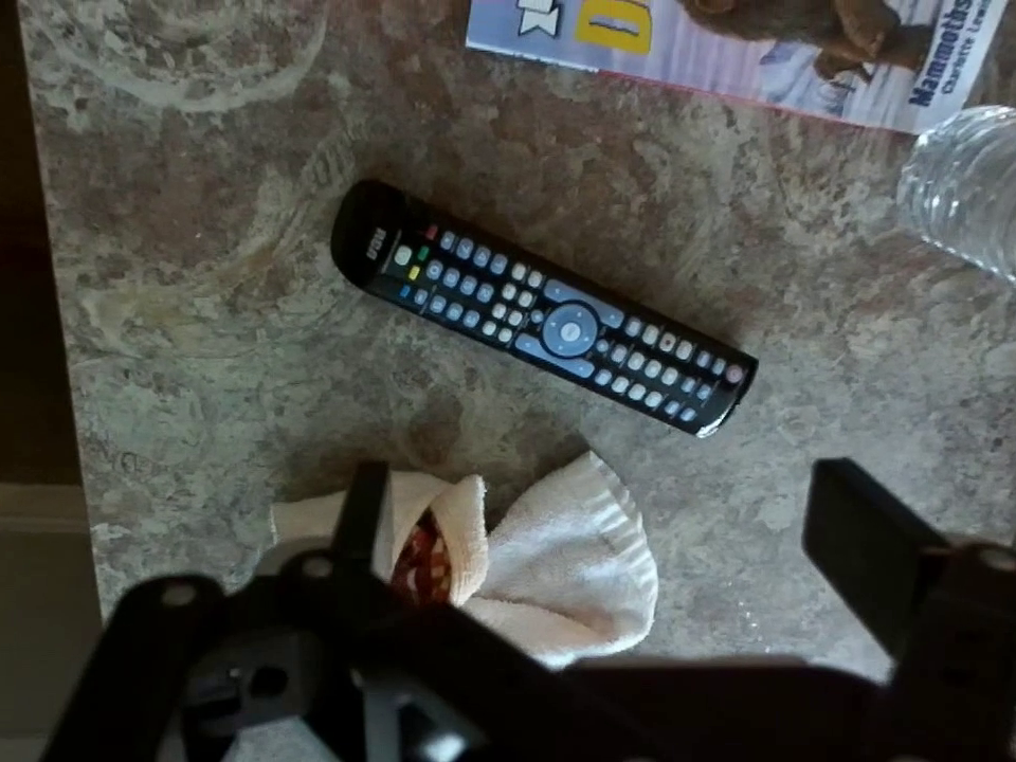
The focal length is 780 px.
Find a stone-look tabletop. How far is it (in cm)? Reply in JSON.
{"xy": [222, 423], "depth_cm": 39.7}
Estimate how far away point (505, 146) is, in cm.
34.8
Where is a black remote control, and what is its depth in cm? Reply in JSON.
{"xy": [545, 308], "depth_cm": 35.3}
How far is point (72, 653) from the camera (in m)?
0.785
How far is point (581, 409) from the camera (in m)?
0.407
